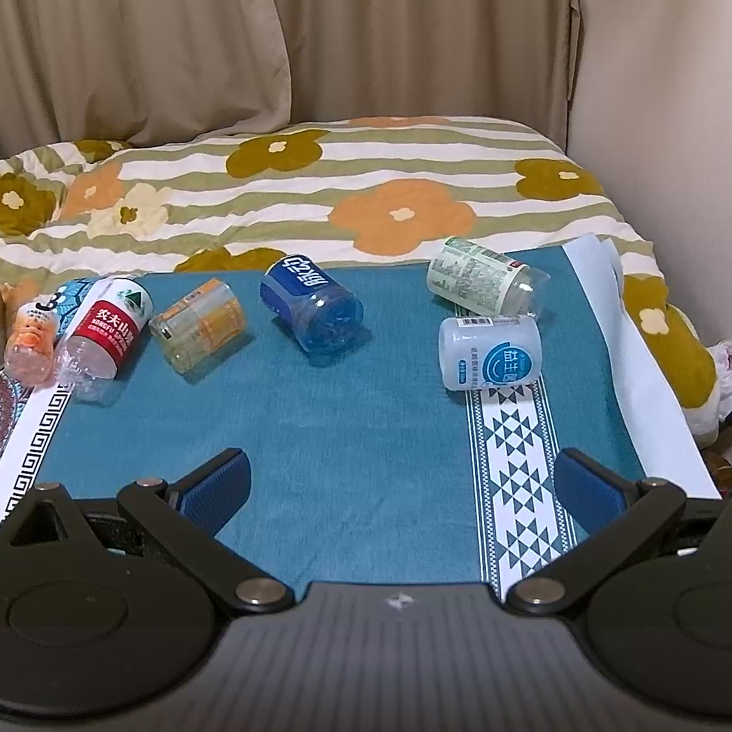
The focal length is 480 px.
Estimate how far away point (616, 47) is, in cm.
94.1
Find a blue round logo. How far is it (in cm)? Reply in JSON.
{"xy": [505, 364], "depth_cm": 36.1}
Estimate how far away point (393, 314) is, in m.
0.467
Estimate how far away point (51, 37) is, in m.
0.970
